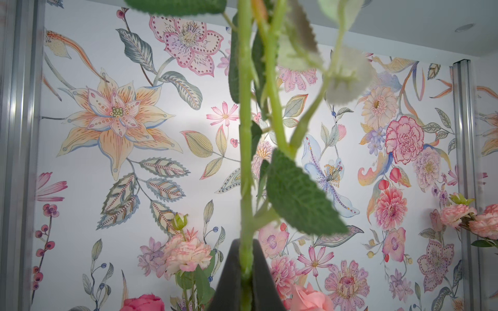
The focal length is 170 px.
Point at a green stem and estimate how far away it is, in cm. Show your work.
Position in the image: (168, 61)
Edges: (153, 83), (172, 56)
Size in the image = √((172 - 153)² + (83 - 56)²) = 33 px
True size ≈ 7.4 cm
Depth = focal length × true size / size in the image = 170 × 7.4 / 33 = 38.1 cm
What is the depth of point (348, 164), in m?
0.510
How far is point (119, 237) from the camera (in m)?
0.365
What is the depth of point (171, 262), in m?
0.275
